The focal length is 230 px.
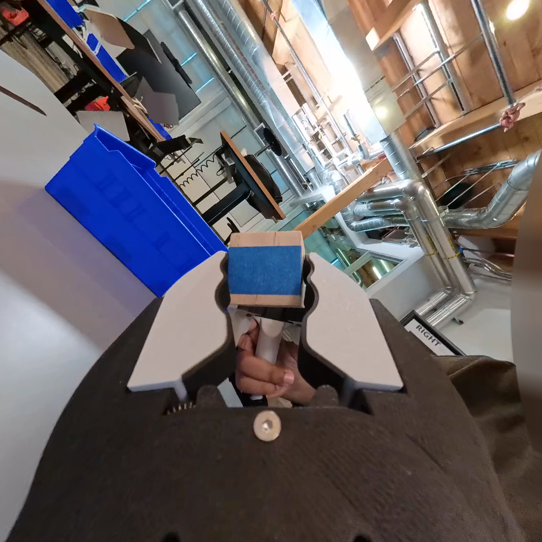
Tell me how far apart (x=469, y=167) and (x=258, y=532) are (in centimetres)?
386.4

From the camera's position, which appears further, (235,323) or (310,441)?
(235,323)

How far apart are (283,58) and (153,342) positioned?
18.205ft

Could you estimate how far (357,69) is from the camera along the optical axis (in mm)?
2175

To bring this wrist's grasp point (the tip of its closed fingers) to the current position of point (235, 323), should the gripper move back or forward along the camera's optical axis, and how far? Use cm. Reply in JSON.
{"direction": "forward", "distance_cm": 6.8}

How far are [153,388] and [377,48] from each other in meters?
3.847

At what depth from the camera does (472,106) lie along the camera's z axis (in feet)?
7.666

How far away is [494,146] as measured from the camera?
7.851 feet

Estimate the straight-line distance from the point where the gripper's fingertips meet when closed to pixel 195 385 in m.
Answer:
0.092

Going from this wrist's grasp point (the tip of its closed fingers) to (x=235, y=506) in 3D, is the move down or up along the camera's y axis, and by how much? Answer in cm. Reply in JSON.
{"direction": "down", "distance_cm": 5.0}

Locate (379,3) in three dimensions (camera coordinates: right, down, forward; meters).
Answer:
(1.152, -2.845, 2.419)

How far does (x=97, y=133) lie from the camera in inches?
10.68

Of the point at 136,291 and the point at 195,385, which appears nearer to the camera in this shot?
the point at 195,385

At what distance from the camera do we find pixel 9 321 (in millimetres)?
154

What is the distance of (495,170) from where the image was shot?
2.536 m

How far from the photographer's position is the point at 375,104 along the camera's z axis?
228.2 centimetres

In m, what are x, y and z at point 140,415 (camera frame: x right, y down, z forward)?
(-0.032, 0.035, 0.055)

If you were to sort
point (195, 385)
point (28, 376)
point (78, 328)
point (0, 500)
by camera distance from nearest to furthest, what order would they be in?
1. point (195, 385)
2. point (0, 500)
3. point (28, 376)
4. point (78, 328)

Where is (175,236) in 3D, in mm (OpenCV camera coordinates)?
(-129, -46, 305)

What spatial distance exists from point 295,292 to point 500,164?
3.501 m

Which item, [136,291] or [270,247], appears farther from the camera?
[136,291]

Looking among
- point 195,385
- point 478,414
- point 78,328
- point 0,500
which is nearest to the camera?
point 195,385

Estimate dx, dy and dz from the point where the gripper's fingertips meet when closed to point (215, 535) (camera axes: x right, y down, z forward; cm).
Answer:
(-0.8, 5.2, -10.8)

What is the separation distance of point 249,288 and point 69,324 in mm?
175

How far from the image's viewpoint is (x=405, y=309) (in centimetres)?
320.5

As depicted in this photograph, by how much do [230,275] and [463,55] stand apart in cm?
338.6

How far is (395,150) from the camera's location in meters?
2.480
